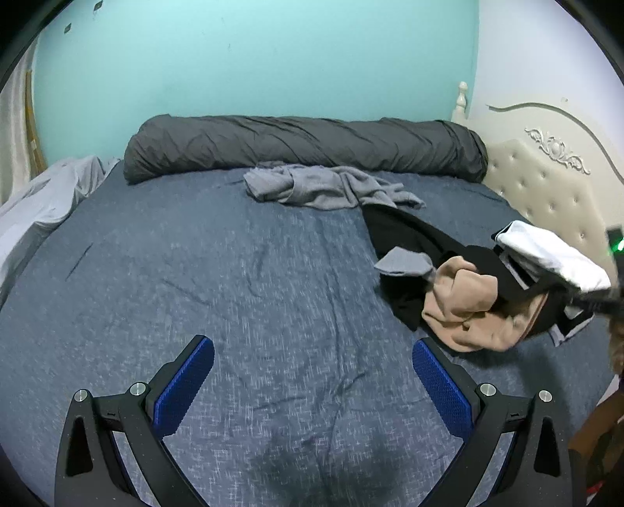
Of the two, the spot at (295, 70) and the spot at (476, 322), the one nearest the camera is the spot at (476, 322).
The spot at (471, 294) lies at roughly 33 cm from the camera.
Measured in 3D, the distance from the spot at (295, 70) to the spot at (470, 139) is 93 cm.
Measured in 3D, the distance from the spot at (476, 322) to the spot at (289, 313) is 33 cm.
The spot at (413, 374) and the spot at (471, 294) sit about 16 cm from each other.
